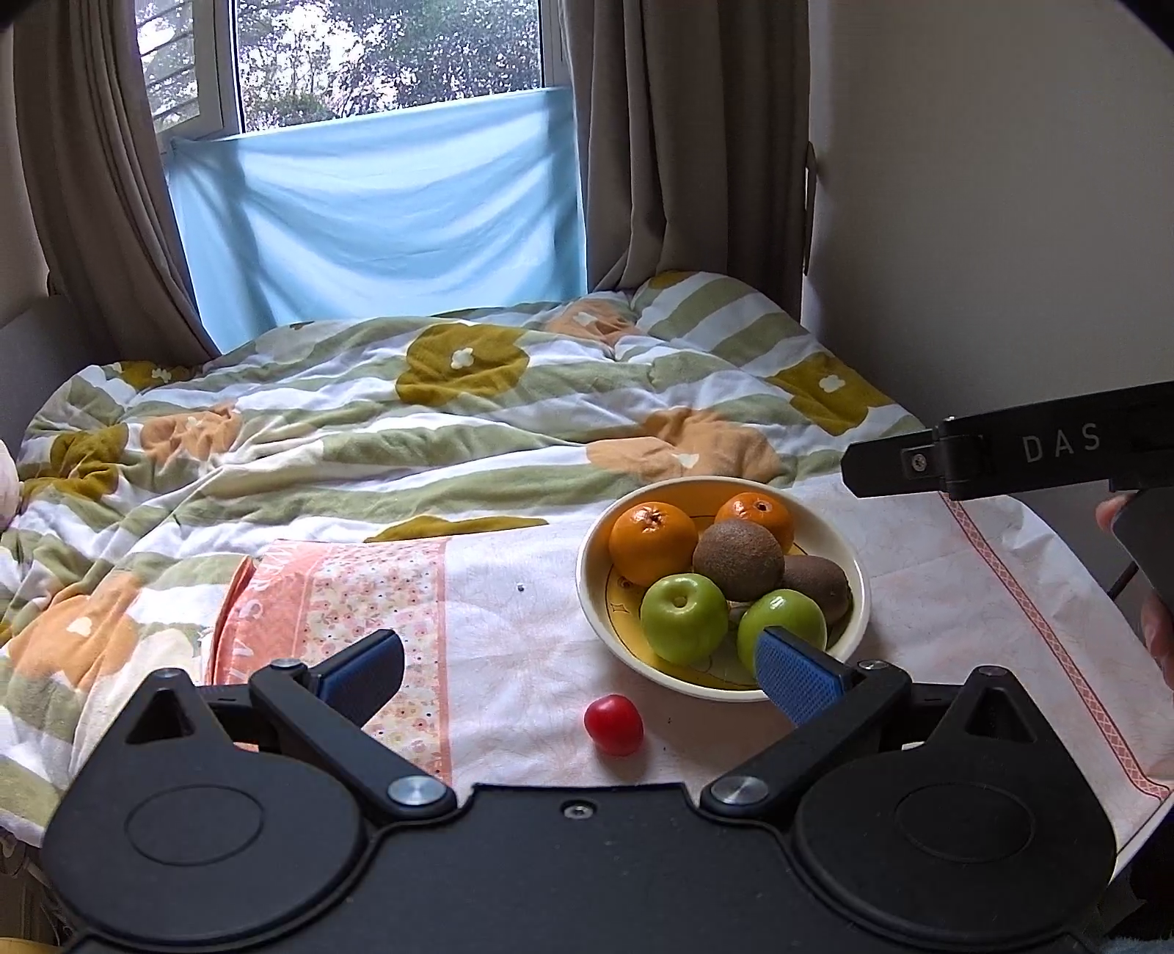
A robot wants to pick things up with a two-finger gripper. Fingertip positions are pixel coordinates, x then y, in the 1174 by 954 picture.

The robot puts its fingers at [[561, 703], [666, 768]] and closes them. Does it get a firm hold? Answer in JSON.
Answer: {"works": true}

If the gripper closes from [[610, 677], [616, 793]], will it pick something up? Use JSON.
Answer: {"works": false, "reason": "blocked"}

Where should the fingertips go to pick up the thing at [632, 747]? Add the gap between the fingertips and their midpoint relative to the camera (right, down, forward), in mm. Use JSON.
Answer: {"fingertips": [[565, 710], [664, 753]], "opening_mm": 65, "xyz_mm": [20, 129, 300]}

